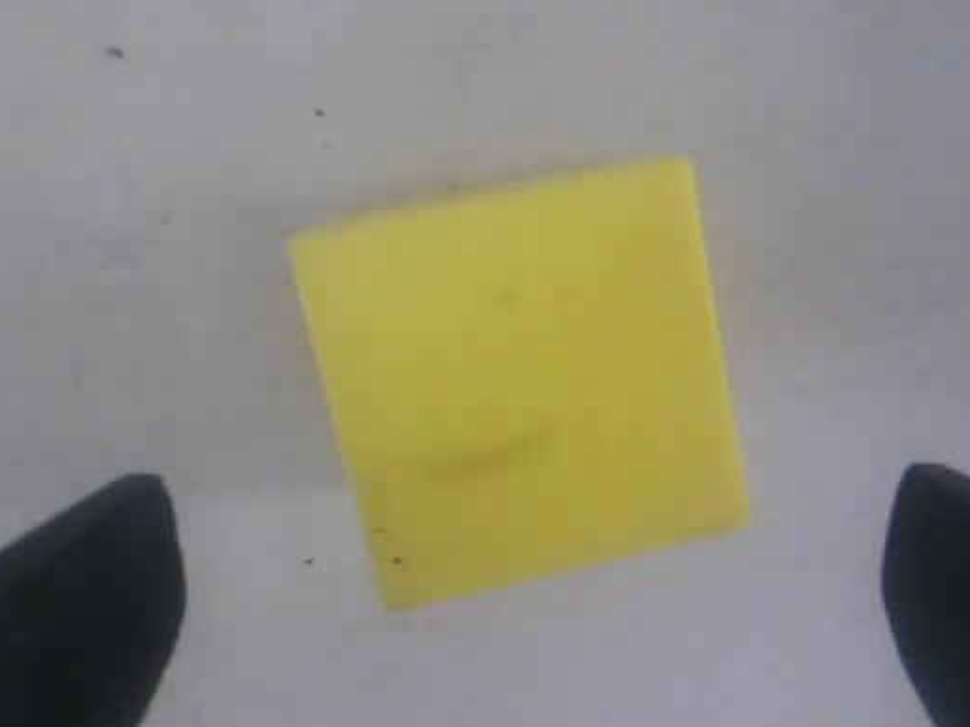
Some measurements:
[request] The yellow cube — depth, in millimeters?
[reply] It's roughly 132 mm from the lens.
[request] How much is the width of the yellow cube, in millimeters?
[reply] Maybe 58 mm.
